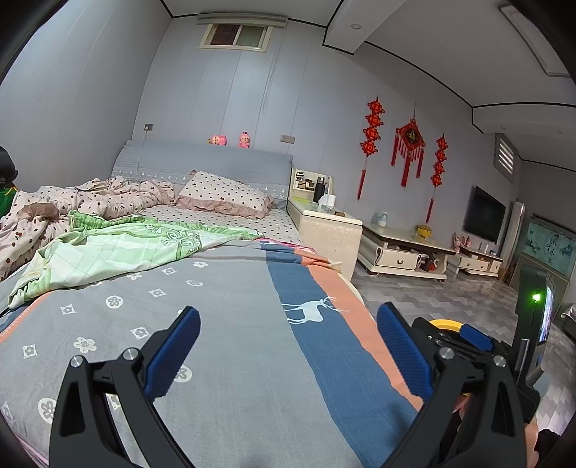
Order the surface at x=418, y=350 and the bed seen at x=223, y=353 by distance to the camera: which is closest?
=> Pretty sure it's the surface at x=418, y=350.
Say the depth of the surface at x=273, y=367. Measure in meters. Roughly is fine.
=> It's roughly 0.33 meters from the lens.
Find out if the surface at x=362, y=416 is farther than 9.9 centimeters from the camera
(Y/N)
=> Y
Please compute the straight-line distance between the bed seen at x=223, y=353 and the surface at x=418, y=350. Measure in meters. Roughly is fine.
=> They're about 0.36 meters apart.
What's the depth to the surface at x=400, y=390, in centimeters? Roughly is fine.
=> The depth is 29 centimeters.
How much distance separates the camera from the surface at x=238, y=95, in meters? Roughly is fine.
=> It's 2.06 meters away.
